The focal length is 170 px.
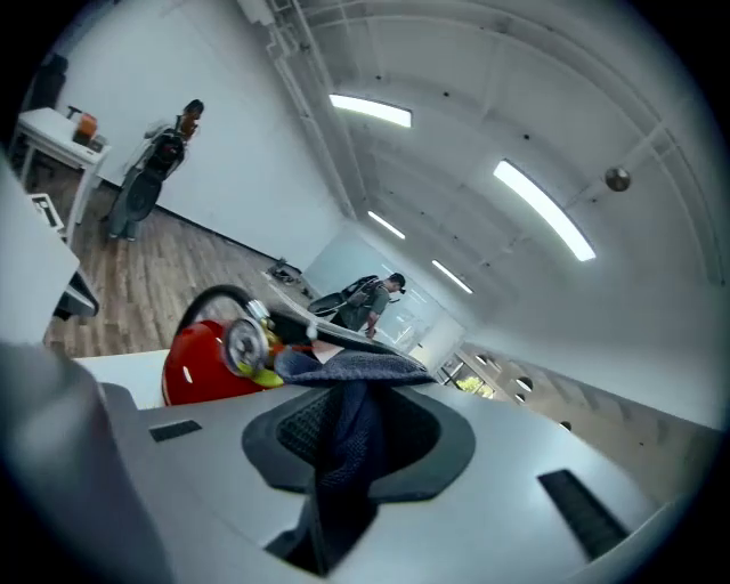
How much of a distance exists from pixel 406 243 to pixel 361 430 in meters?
5.863

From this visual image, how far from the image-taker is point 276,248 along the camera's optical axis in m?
4.450

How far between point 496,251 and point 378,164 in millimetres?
3430

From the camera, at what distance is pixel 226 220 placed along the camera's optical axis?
2852 mm

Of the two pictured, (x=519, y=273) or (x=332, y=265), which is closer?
(x=519, y=273)

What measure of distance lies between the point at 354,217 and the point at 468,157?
395.6 cm

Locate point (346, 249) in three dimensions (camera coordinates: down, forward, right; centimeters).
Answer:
(-132.2, 558.2, -53.2)

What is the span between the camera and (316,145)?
117.97 inches

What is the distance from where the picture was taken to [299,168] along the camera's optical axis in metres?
3.257

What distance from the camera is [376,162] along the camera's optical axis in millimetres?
3635

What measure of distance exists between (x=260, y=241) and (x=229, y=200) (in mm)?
1367

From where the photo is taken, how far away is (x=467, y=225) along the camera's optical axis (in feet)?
10.918

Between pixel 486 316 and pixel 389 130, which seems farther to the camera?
pixel 486 316

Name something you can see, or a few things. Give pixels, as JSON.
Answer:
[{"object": "gauge", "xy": [244, 341]}]

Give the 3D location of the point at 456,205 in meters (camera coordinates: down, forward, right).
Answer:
(-1.733, 3.117, 1.961)

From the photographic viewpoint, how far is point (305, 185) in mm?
3704

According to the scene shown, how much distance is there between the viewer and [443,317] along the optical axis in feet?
16.538

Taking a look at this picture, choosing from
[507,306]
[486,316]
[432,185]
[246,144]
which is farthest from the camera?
[486,316]
